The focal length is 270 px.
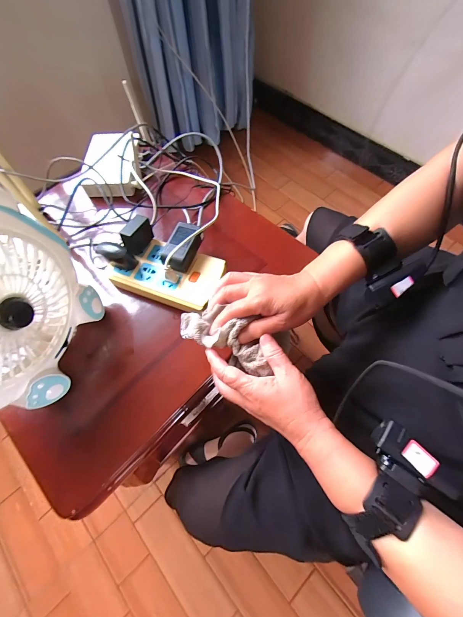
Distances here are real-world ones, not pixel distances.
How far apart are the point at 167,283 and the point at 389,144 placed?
131.5 centimetres

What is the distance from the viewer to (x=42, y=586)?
27.43 inches

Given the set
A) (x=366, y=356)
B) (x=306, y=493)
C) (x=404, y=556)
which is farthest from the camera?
(x=366, y=356)

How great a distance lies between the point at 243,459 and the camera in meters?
0.410

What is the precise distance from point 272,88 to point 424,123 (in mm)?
790

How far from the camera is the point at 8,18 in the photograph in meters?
0.728

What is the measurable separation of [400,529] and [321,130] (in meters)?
1.578

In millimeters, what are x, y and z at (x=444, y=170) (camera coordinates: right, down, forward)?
(226, -146, 284)

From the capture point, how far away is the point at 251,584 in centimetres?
69.0

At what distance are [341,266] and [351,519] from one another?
0.812 feet

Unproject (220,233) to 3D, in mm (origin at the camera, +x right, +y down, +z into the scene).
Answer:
(-22, -154, 550)

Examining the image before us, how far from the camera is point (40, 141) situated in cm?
114.2

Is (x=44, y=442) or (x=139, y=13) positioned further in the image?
(x=139, y=13)

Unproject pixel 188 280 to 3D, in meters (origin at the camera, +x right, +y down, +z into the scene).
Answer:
(-0.072, -0.048, 0.450)

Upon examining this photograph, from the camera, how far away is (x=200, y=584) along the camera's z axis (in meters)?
0.688

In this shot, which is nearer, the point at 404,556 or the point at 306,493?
the point at 404,556

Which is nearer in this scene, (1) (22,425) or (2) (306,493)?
(2) (306,493)

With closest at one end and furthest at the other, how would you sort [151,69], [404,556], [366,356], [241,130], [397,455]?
1. [404,556]
2. [397,455]
3. [366,356]
4. [151,69]
5. [241,130]

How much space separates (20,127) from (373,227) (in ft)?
4.603

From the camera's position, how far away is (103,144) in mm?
634

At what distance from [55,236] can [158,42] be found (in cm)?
93.3

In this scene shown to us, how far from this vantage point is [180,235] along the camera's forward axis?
44.9 cm

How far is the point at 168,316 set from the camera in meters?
0.469
